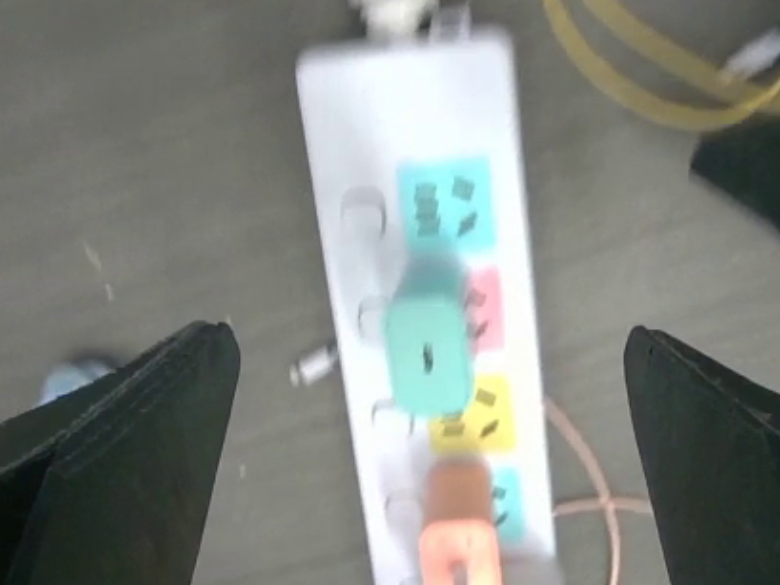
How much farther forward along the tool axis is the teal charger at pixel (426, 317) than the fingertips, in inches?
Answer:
2.4 inches
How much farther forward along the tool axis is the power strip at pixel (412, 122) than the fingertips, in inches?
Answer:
5.1 inches
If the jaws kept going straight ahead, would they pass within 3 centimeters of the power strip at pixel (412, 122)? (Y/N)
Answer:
N
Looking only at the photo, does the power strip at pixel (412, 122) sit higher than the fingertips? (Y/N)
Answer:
Y
